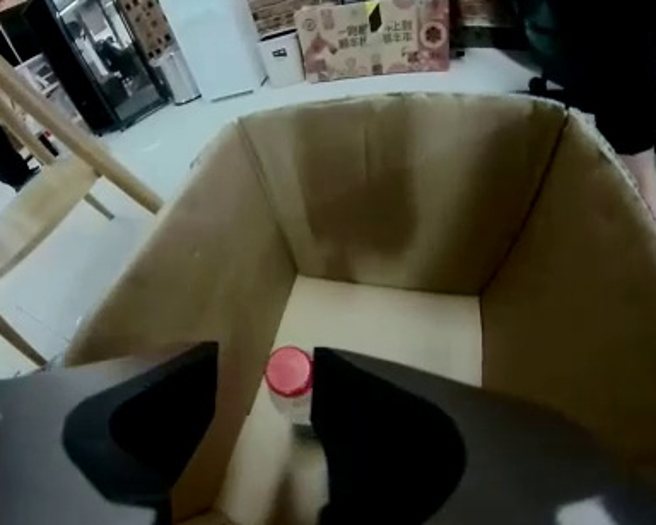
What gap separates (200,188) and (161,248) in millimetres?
69

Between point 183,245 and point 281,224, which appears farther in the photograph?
point 281,224

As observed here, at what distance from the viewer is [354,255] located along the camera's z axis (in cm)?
41.4

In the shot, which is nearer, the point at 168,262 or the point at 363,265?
the point at 168,262

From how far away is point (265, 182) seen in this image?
31.6cm

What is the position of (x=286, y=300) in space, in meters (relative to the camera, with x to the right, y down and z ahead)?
(-0.073, 0.068, 0.457)

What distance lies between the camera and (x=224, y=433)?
1.055ft

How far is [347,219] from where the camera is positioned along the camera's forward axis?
35.4 cm

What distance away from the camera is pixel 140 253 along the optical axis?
0.162 meters

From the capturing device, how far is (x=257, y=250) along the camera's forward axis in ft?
1.098

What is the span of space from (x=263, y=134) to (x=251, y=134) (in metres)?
0.015

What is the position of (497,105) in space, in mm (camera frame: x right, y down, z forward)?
(171, -138, 204)

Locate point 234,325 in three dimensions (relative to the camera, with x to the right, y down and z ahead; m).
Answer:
(-0.113, 0.082, 0.309)

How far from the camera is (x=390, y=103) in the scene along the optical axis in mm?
222

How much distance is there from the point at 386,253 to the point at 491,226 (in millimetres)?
149

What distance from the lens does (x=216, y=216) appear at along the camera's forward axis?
0.242 m

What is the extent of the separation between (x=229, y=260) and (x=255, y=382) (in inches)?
8.62

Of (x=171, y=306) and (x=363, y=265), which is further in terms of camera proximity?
(x=363, y=265)

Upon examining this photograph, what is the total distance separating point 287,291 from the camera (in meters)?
0.457

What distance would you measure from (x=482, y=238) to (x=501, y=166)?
4.30 inches

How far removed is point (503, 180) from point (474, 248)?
0.373 ft
